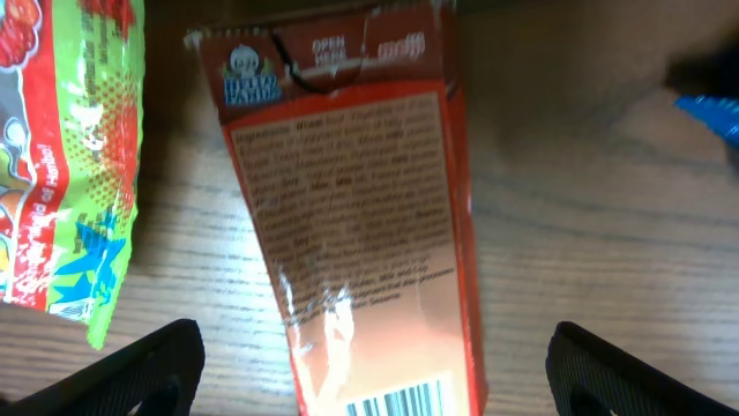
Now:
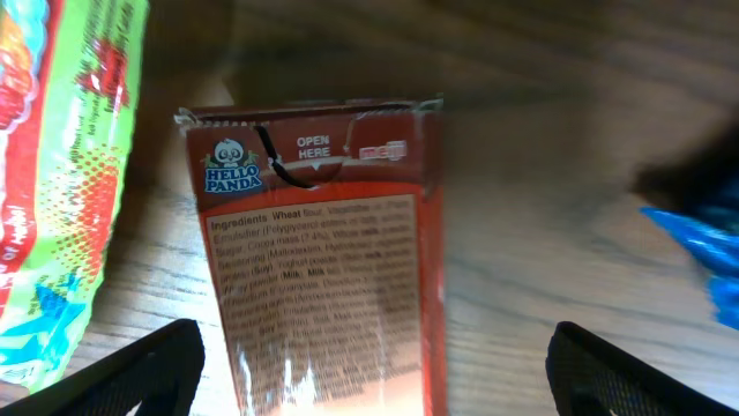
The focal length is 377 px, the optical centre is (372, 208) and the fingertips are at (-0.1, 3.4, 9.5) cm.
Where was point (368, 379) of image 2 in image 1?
[405, 284]
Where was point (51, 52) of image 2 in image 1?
out of view
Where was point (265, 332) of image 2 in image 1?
[299, 244]
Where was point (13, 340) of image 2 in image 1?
[65, 278]
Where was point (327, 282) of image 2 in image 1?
[356, 191]
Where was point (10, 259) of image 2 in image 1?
[49, 200]
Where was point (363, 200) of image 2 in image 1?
[385, 102]
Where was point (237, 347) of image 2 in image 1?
[274, 259]
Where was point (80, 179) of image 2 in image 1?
[100, 112]
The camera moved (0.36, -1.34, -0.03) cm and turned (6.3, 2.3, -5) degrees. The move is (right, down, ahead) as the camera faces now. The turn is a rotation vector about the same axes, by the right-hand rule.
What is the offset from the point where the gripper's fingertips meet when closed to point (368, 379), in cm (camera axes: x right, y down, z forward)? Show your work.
In image 1: (405, 284)
Lens distortion: small
Without the rotation = (405, 284) rotated by (-6.3, -2.3, 5) degrees = (382, 330)
Disparity in y = 330 - 379 = -49 px
Pixels from centre = 330 - 208 = 122 px
Depth = (focal length · move down - pixels from centre · move ahead) / disparity = (377 · (-1.34) - 122 · (-0.03)) / (-49) = (-505.18 - (-3.66)) / (-49) = -501.52 / (-49) = 10.2 cm
Right of the camera = (x - centre x) · depth / focal length = (368 - 372) · 10.2 / 377 = -0.1 cm
Down from the camera = (y - centre y) · depth / focal length = (379 - 208) · 10.2 / 377 = 4.6 cm
From the fingertips = (right, down, depth) - fingertips = (-0.1, 4.6, 10.2) - (-0.1, 3.4, 9.5) = (0.0, 1.2, 0.7) cm
Would the fingertips close on that exact spot? maybe
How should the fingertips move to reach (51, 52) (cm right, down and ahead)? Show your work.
In image 1: out of view, so can't triangulate
Depth by eye ≈ 8.8 cm
Right of the camera ≈ -7.6 cm
Down from the camera ≈ -3.7 cm
From the fingertips = (right, down, depth) - fingertips = (-7.6, -3.7, 8.8) - (-0.1, 3.4, 9.5) = (-7.5, -7.1, -0.7) cm
Would the fingertips close on that exact spot? no
